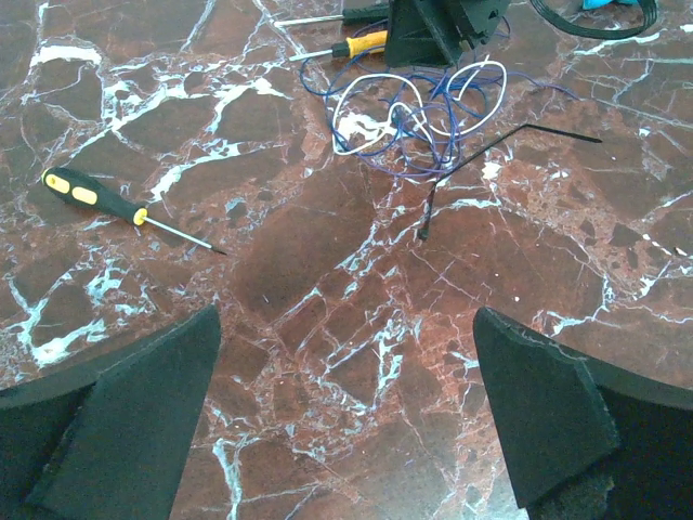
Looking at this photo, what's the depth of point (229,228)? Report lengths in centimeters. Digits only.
34.8
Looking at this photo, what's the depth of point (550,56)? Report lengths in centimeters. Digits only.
44.7
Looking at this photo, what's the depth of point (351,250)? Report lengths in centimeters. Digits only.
34.8
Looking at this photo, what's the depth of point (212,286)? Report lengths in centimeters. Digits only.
32.9
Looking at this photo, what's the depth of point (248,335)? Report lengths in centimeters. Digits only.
31.7
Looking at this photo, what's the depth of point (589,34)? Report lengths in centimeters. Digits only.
46.0
